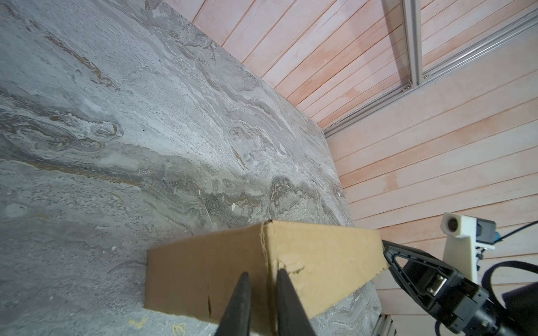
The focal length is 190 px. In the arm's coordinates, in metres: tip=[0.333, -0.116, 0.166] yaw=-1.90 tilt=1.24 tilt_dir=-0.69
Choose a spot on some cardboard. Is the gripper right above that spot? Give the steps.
Cardboard: pixel (331, 258)
Going straight down, the gripper lands at: (196, 292)
Gap right in the image ≈ 0.065 m
Gap up in the image ≈ 0.019 m
Image right, in the arm's axes = (cos(yaw), sin(yaw)) = (cos(-1.90), sin(-1.90)) = (-0.323, -0.946)
Image up, in the arm's axes = (-sin(yaw), cos(yaw)) = (0.946, -0.323)
Move = gap right × image right + gap up × image up = 0.065 × (-0.323, -0.946) + 0.019 × (0.946, -0.323) = (-0.003, -0.068) m
Goal = tip + move = (0.333, -0.116) + (-0.003, -0.068) = (0.330, -0.184) m
Distance to move = √((-0.003)² + (-0.068)²) = 0.068 m
Lined up (within 0.02 m)? 0.068 ≥ 0.02, so no
